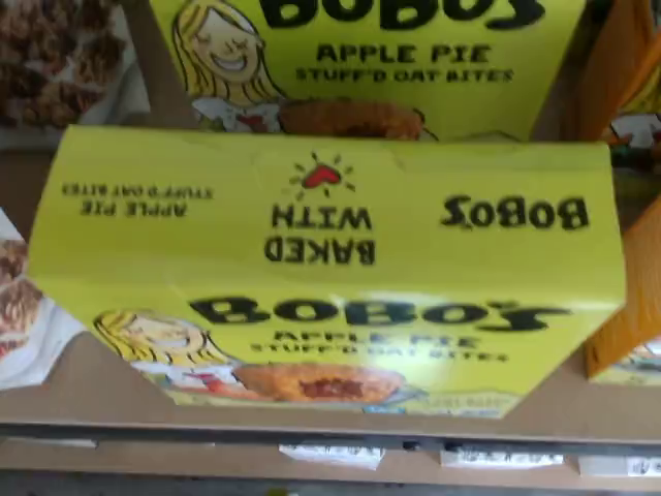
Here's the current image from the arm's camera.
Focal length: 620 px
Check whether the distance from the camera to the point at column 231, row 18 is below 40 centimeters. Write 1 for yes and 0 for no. 1
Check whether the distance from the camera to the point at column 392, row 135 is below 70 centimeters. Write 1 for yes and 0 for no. 1
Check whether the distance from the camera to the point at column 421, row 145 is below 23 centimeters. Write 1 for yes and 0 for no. 1
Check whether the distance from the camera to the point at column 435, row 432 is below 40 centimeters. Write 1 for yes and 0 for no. 1
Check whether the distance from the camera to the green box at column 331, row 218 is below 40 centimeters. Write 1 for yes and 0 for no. 1
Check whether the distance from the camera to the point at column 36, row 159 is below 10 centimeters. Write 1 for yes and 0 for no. 0
